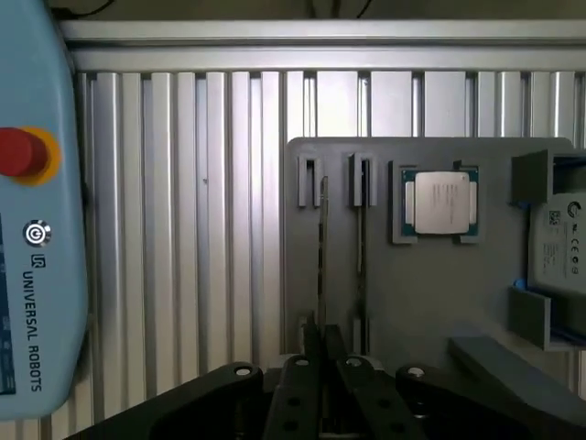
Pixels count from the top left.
Question: What distance separates the square silver processor chip near x=437, y=204 from the camera (cm)?
Answer: 24.4 cm

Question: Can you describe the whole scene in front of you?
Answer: I'm looking down at a ribbed metal work surface with a grey fixture on the right that holds a square processor chip, some thin upright parts in slots and a labelled silver component at the far right. Part of a blue Universal Robots control panel is on the left, and my dark gripper reaches in from the bottom.

Question: camera to the ram near x=321, y=248 distance pls
Report lengths in cm.
Answer: 25.7 cm

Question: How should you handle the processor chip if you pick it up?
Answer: Grip it gently by its edges and avoid touching the contacts on its underside.

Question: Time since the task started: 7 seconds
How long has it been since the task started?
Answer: 7 seconds

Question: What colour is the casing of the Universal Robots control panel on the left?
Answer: The casing is light blue.

